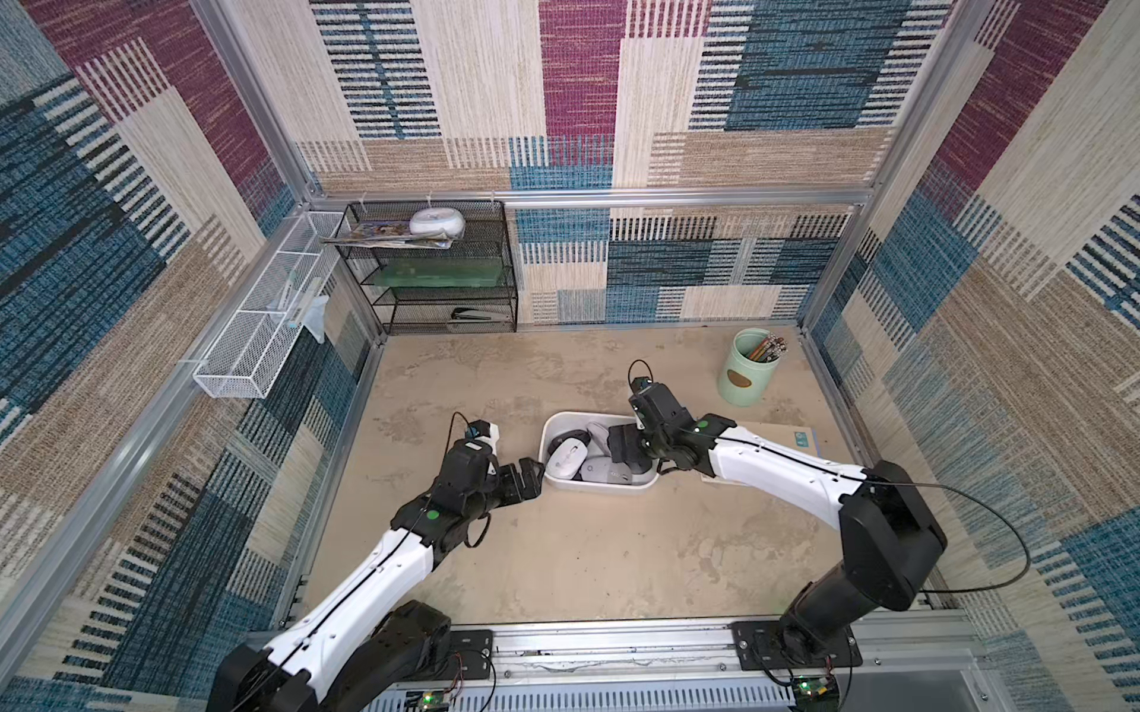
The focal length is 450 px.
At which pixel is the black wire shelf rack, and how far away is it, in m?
(410, 296), 1.171 m
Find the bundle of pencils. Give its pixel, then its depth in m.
(771, 347), 0.941 m
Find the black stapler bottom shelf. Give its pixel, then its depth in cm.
(475, 313), 111.6 cm
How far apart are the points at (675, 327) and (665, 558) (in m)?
0.635
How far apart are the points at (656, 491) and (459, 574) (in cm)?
41.4
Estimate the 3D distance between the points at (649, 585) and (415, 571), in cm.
45.9
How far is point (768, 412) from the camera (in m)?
1.055
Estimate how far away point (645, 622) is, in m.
0.786
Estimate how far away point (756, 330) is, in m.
1.008
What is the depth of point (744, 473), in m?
0.575
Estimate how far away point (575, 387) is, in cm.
110.0
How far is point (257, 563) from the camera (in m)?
0.802
